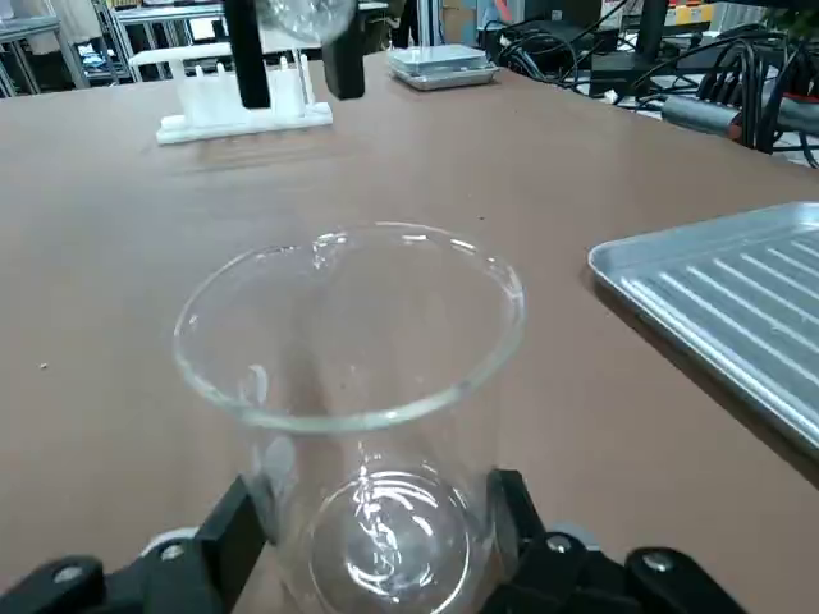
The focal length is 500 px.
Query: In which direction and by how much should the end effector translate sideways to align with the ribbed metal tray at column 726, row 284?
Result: Right 0.187 meters
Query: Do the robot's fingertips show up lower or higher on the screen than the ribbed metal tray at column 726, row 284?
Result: Lower
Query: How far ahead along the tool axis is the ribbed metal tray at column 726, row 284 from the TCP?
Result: 0.132 meters
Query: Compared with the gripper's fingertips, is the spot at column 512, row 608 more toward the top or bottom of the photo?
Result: Bottom
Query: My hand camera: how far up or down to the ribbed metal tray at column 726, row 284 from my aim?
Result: Up 0.054 meters
